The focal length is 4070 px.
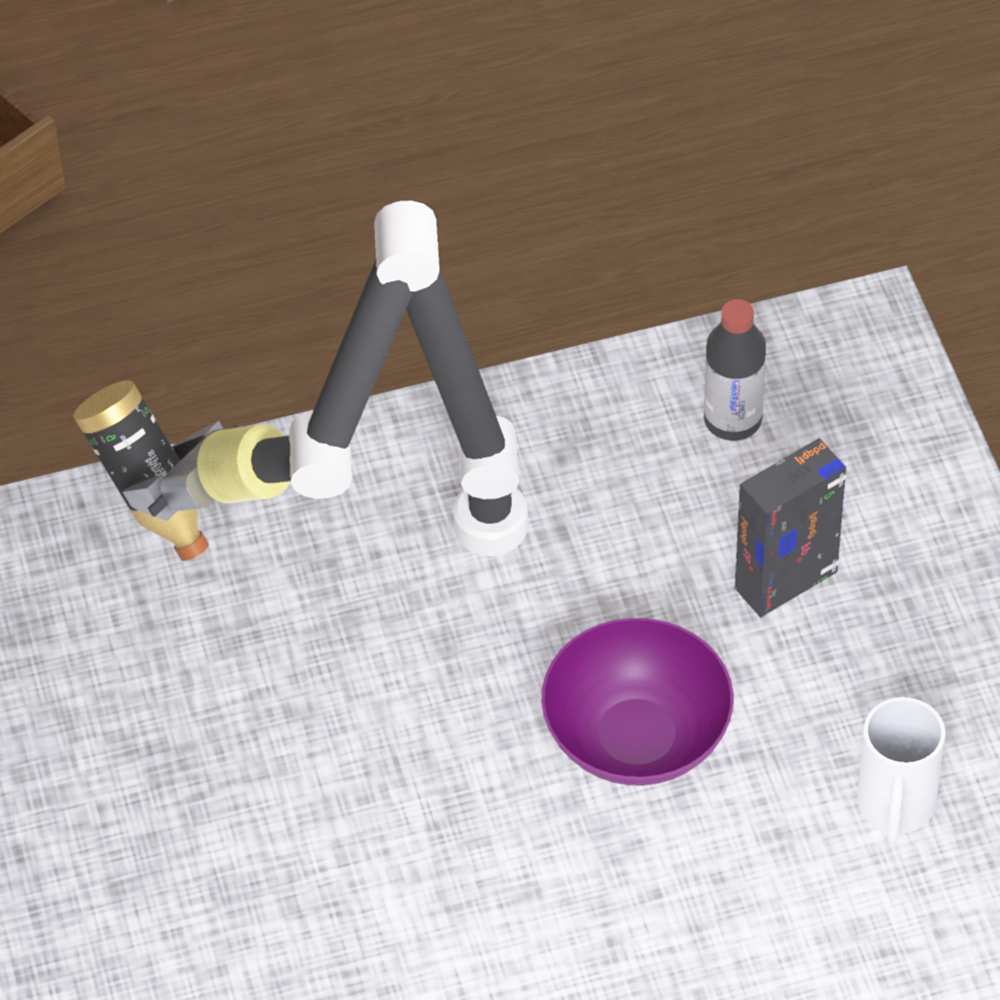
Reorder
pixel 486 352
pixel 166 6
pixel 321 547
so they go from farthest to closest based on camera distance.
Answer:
pixel 166 6
pixel 486 352
pixel 321 547

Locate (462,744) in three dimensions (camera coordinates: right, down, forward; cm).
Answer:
(-3.4, 22.1, 368.3)

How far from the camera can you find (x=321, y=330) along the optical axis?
5.034 m

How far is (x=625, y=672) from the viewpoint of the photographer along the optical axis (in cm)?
370.7

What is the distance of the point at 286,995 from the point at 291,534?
490 mm

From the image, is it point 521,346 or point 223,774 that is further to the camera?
point 521,346

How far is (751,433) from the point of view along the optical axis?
387.6cm

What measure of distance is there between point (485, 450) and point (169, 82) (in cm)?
171.4

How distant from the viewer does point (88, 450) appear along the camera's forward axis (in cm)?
493.3

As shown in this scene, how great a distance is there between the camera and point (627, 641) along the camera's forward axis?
3699 millimetres

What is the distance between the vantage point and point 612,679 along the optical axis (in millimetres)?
3706

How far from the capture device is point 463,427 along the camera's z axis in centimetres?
366.1

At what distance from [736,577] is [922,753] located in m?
0.259

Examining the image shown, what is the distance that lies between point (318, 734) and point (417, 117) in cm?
169.5

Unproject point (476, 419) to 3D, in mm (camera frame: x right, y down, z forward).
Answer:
(-21, -72, 3651)

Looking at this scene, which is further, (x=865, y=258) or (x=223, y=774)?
(x=865, y=258)

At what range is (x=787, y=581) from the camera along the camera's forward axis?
147.13 inches
